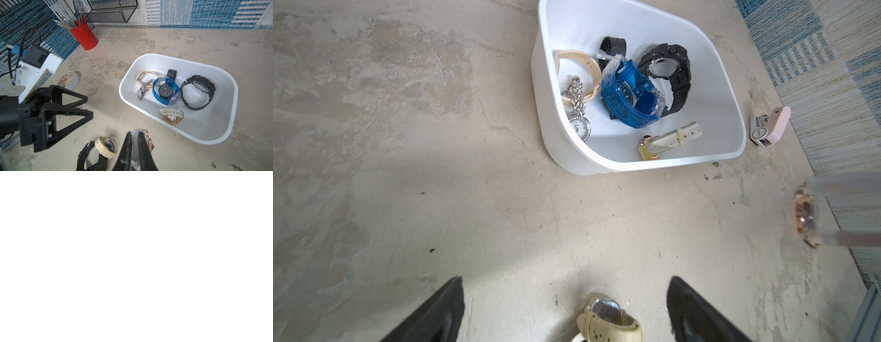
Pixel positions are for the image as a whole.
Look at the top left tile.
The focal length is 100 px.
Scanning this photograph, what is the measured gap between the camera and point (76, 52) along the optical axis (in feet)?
1.826

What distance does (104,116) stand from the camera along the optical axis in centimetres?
31.1

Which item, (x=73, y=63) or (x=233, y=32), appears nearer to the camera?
(x=233, y=32)

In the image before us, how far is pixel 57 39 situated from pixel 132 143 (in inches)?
28.74

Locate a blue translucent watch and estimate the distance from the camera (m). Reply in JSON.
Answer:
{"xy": [165, 90], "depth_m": 0.288}

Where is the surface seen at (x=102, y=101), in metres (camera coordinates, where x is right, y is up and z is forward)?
(-0.115, -0.055, 0.341)

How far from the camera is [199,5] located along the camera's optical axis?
369mm

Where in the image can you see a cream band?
(141,75)

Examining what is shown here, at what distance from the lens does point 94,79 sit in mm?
406

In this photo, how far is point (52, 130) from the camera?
15.5 cm

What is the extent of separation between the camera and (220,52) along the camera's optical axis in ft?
1.032

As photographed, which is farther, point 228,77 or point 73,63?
point 73,63

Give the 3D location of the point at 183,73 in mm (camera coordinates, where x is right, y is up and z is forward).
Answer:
(144, 31, 282)

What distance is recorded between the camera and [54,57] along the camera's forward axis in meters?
0.171

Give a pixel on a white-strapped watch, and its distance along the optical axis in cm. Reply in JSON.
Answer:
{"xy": [171, 114], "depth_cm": 20.4}

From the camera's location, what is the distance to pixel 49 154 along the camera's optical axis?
29.6 centimetres

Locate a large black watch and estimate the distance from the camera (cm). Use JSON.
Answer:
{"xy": [198, 91], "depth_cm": 26.9}

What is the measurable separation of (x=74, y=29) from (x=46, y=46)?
0.230m

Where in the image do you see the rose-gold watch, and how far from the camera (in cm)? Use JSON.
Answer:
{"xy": [149, 142], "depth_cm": 8.1}

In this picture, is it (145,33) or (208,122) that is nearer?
(208,122)

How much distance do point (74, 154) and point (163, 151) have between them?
0.252 meters

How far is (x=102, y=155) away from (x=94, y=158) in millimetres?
55

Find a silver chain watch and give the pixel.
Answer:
(141, 92)
